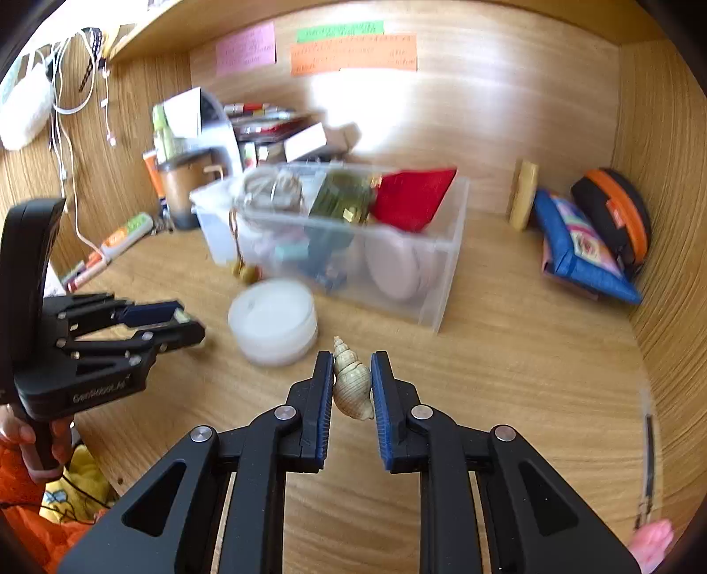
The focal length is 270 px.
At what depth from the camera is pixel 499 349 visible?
0.613 ft

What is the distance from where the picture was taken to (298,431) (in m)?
0.07

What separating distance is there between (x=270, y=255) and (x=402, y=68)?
0.33 metres

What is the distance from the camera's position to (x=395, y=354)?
0.628 feet

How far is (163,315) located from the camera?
18.2 cm

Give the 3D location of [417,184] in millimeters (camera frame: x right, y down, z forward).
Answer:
(57, -90, 208)

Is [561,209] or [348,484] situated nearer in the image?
[348,484]

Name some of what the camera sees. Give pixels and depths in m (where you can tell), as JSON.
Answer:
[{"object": "black-orange case", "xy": [619, 212]}, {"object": "red pouch", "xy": [413, 198], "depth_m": 0.200}, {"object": "blue pouch", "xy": [579, 247], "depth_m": 0.194}, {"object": "cream spiral shell", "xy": [351, 382], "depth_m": 0.105}, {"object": "dark green bottle", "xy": [342, 198], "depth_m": 0.176}]

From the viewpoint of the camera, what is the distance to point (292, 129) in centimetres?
36.9

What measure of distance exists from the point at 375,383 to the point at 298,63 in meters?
0.48

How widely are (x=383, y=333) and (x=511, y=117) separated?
35.3 centimetres

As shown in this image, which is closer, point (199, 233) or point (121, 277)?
point (121, 277)

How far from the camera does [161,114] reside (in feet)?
0.98

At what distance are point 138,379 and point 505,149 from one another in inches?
18.61

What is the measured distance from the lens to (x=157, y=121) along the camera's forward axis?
11.84 inches

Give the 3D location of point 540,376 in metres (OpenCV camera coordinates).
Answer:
(0.145, 0.063, 0.163)

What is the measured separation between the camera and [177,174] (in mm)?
307

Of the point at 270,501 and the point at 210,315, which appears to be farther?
the point at 210,315
